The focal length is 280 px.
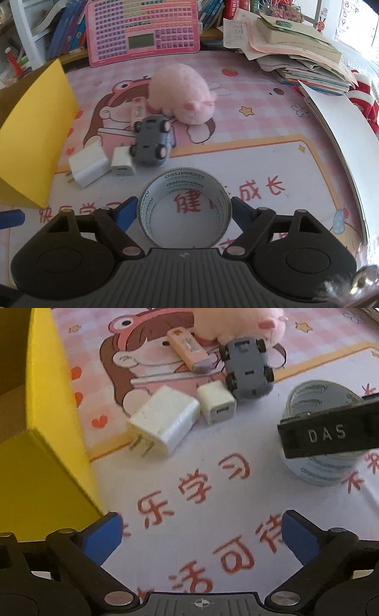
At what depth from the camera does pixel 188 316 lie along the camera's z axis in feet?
1.186

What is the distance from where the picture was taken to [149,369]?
0.996ft

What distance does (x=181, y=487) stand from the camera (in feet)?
0.750

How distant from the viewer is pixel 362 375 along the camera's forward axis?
0.962ft

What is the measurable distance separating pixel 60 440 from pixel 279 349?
0.279 meters

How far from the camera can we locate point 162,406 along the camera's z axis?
0.237 metres

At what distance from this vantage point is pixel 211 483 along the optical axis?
22.9cm

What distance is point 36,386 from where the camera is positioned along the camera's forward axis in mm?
136

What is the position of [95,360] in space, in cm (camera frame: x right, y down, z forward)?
(-11.6, -12.3, 31.9)

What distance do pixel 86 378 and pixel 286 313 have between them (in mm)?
299

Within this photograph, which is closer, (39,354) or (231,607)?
(231,607)

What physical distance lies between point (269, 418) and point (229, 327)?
11.4 centimetres

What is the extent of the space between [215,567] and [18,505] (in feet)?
0.455

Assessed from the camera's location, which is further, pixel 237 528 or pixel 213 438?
pixel 213 438

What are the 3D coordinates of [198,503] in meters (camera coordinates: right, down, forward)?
(0.007, 0.033, 0.221)

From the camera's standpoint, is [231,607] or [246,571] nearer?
[231,607]

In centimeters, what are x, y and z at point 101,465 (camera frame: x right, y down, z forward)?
(-7.8, 0.3, 24.2)

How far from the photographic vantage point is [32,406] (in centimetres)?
12.0

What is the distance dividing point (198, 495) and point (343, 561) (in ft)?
0.510

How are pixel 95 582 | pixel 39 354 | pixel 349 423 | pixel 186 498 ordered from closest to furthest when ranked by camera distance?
pixel 95 582 → pixel 349 423 → pixel 39 354 → pixel 186 498

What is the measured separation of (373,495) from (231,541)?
0.448 feet

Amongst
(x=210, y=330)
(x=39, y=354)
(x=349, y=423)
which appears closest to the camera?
(x=349, y=423)

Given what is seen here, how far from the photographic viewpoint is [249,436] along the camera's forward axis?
25.2 centimetres
